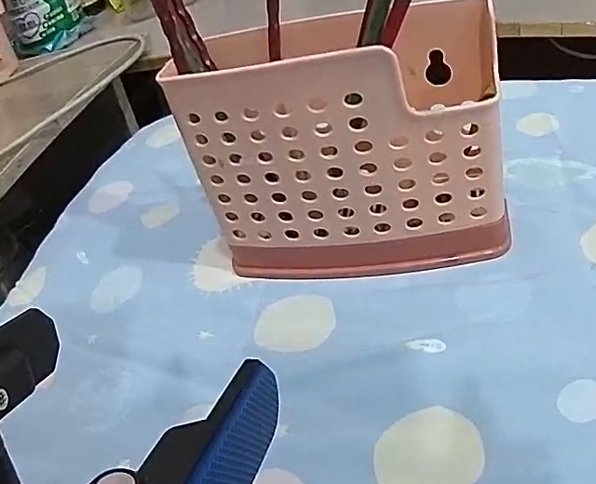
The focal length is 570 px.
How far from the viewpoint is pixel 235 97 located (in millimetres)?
298

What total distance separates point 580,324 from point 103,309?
319 millimetres

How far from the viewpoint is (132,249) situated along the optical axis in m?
0.449

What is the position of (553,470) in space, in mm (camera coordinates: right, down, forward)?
(109, 105, 227)

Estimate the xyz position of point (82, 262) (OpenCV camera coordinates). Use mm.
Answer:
(-181, 17, 457)

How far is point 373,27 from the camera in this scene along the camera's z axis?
259mm

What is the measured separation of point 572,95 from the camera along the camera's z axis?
451 millimetres

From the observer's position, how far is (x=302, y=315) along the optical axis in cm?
34.5

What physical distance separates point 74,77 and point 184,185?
251 millimetres

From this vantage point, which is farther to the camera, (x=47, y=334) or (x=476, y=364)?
(x=476, y=364)

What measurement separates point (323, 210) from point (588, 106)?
263 millimetres

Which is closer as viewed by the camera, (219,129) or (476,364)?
(476,364)

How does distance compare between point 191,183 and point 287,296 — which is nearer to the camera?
point 287,296

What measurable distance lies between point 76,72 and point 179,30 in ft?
1.240

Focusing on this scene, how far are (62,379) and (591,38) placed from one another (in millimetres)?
571

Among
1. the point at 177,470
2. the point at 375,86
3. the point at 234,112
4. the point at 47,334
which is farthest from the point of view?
the point at 234,112

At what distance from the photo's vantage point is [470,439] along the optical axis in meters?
0.253

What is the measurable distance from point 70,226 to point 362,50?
34.9 centimetres

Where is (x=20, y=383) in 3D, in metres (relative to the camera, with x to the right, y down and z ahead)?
(-0.073, 0.035, 0.133)

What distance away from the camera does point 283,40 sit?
33.3 cm

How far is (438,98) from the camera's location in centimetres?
33.8

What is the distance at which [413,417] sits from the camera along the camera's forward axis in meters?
0.273

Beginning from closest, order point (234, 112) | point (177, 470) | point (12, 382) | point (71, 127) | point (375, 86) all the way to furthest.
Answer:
point (177, 470) → point (12, 382) → point (375, 86) → point (234, 112) → point (71, 127)
